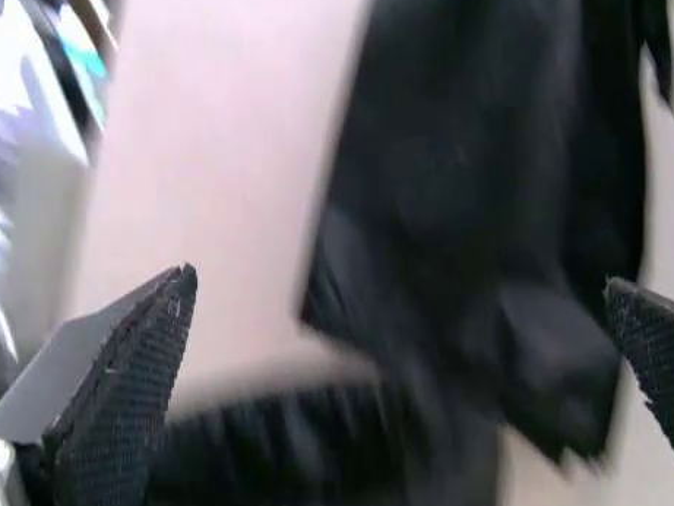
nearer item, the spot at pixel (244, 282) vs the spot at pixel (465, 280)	the spot at pixel (465, 280)
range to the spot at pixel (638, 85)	35.5 centimeters
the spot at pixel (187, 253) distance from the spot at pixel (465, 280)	35.2 centimeters
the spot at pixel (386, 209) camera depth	46.8 centimeters
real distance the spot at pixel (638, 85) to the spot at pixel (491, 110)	11.5 centimeters
